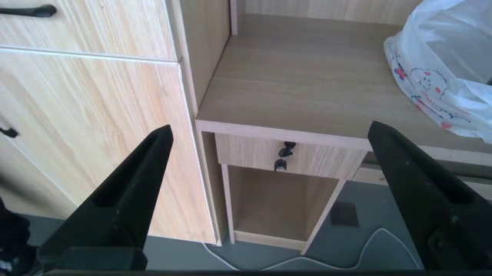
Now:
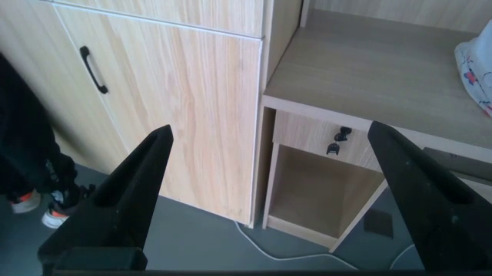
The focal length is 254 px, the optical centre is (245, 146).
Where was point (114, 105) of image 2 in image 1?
[30, 147]
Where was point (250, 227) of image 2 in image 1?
[219, 245]
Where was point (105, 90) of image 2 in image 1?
[14, 134]
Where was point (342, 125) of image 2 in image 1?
[285, 140]
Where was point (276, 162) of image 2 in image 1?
[228, 181]
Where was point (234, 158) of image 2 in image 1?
[182, 184]
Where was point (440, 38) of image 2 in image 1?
[370, 33]
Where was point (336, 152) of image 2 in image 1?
[284, 167]
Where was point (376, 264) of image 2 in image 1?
[346, 257]
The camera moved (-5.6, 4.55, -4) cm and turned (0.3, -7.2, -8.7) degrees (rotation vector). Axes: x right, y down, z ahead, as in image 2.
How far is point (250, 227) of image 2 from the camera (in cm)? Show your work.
Match in image 1: (219, 245)
Lens distortion: small
Corrected for the turn = (219, 245) rotated by (-0.3, 7.2, 8.7) degrees = (236, 243)
Parallax in y = 243 − 227 = 16 px
Pixels from centre = 243 − 146 = 97 px
Depth = (focal length × move down − pixels from centre × move ahead) ÷ parallax = (254 × 4.55 − 97 × (-4)) ÷ 16 = (1155.7 − (-388)) ÷ 16 = 1543.7 ÷ 16 = 96.5 cm
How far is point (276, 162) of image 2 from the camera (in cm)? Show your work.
Match in image 1: (228, 181)
Lens distortion: small
Corrected for the turn = (228, 181) rotated by (-0.3, 7.2, 8.7) degrees = (255, 182)
Parallax in x = 255 − 276 = -21 px
Pixels from centre = 255 − 245 = 10 px
Depth = (focal length × move right − pixels from centre × move ahead) ÷ parallax = (254 × (-5.6) − 10 × (-4)) ÷ (-21) = (-1422.4 − (-40)) ÷ (-21) = -1382.4 ÷ (-21) = 65.8 cm
